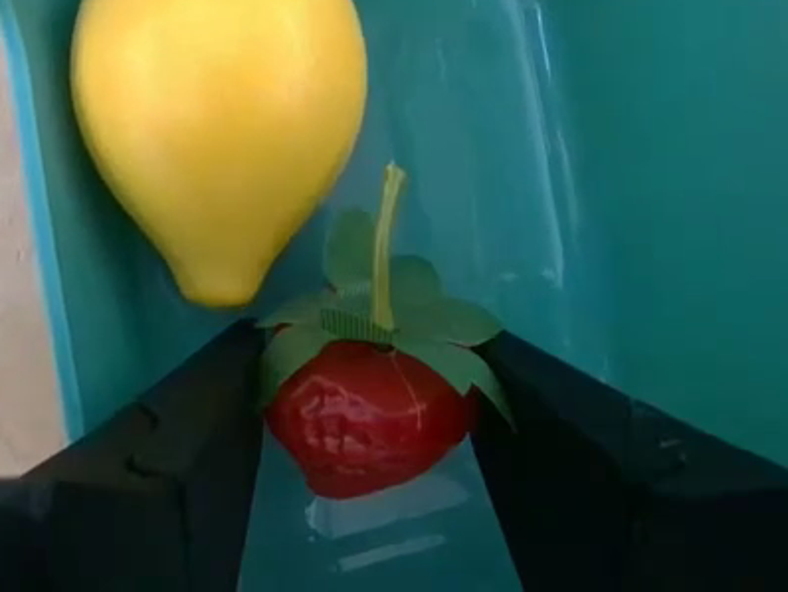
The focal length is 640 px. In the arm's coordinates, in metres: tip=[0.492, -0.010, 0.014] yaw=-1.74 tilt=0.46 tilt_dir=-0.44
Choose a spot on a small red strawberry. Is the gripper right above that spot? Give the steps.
Small red strawberry: at (373, 373)
Going straight down, the gripper lands at: (369, 353)
Gap right in the picture ≈ -0.005 m
Gap up in the picture ≈ -0.001 m
Picture right, in the arm's axes = (cos(yaw), sin(yaw)) = (cos(-1.74), sin(-1.74)) = (-0.168, -0.986)
Picture up, in the arm's axes = (-sin(yaw), cos(yaw)) = (0.986, -0.168)
Move = gap right * picture right + gap up * picture up = -0.005 * (-0.168, -0.986) + (-0.001) * (0.986, -0.168) = (0.000, 0.005) m
Target = tip + move = (0.492, -0.010) + (0.000, 0.005) = (0.492, -0.005) m
Distance to move = sqrt(0.000^2 + 0.005^2) = 0.005 m
Lined up (within 0.02 m)? 0.005 < 0.02, so yes
